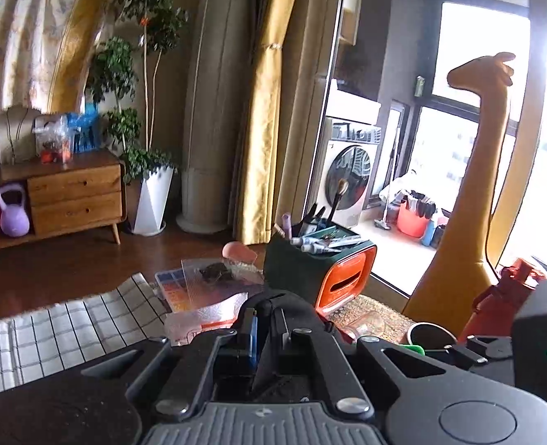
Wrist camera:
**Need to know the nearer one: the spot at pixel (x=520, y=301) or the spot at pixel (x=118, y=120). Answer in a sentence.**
Checking the spot at pixel (x=520, y=301) against the spot at pixel (x=118, y=120), the one with less depth is the spot at pixel (x=520, y=301).

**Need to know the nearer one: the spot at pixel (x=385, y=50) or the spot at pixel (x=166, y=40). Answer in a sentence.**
Checking the spot at pixel (x=385, y=50) against the spot at pixel (x=166, y=40), the one with less depth is the spot at pixel (x=166, y=40).

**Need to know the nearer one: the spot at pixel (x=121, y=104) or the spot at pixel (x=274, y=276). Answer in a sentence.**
Checking the spot at pixel (x=121, y=104) against the spot at pixel (x=274, y=276), the one with less depth is the spot at pixel (x=274, y=276).

